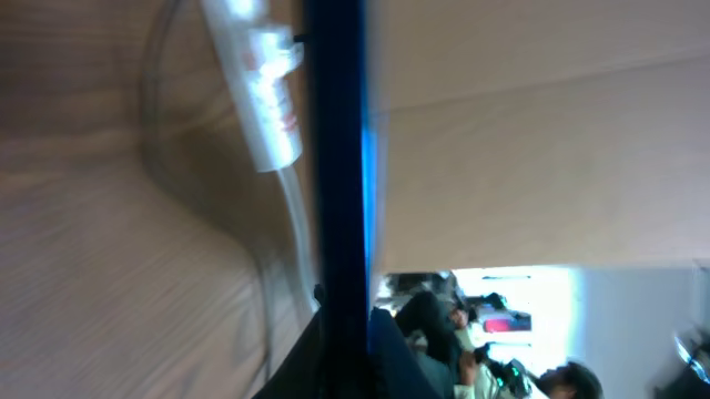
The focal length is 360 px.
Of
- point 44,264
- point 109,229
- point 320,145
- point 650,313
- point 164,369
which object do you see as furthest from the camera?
point 650,313

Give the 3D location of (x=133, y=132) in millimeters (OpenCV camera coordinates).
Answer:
(-168, -51, 269)

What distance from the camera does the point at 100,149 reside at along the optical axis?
242 millimetres

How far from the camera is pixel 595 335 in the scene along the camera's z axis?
114.80 inches

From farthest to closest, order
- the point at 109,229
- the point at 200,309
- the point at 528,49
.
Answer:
the point at 528,49
the point at 200,309
the point at 109,229

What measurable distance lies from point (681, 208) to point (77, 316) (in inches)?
37.52

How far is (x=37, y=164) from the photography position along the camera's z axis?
20.5 centimetres

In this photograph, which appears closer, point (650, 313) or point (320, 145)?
point (320, 145)

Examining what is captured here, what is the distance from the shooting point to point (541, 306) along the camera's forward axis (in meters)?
2.970

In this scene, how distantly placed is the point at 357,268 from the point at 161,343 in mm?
272

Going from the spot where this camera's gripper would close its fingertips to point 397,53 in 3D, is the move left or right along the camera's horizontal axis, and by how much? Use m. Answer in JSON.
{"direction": "right", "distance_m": 0.085}

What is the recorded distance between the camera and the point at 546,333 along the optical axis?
301.0cm

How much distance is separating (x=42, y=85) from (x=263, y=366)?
1.043 feet

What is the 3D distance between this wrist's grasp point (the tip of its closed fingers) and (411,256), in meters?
0.843

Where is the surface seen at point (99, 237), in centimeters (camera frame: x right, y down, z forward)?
(-17.0, 2.5, 23.5)

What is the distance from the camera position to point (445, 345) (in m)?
1.999

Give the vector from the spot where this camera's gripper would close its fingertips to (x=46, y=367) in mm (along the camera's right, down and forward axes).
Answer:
(-174, 60, 104)

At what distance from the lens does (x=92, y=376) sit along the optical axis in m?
0.222

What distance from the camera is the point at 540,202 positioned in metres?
0.786

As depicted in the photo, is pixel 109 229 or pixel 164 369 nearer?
pixel 109 229

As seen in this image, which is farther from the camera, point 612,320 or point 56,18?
point 612,320

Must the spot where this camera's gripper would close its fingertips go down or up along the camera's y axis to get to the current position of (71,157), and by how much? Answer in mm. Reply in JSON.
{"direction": "up", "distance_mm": 60}

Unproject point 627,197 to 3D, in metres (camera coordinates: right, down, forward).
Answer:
(0.552, -0.004, 0.730)

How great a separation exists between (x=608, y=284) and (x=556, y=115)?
275.6 centimetres

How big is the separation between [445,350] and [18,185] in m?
2.070

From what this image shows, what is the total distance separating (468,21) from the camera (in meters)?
0.707

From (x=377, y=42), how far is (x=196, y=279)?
634 millimetres
